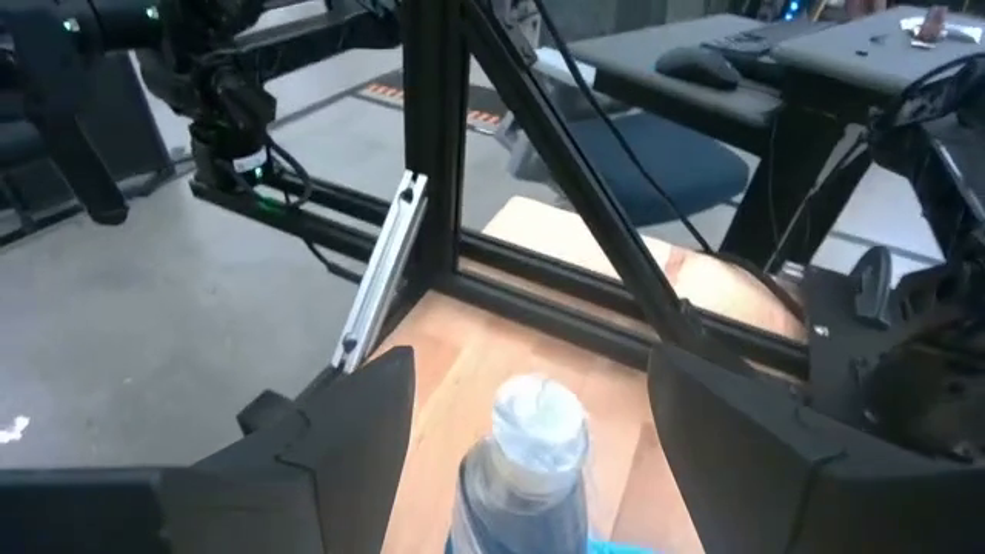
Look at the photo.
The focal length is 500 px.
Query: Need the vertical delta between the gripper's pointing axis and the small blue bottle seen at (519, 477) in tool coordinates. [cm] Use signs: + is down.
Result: 5
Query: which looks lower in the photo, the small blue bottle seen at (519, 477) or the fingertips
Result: The small blue bottle seen at (519, 477).
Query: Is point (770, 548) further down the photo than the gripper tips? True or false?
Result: True.
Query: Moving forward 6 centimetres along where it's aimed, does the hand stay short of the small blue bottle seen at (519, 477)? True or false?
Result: False.
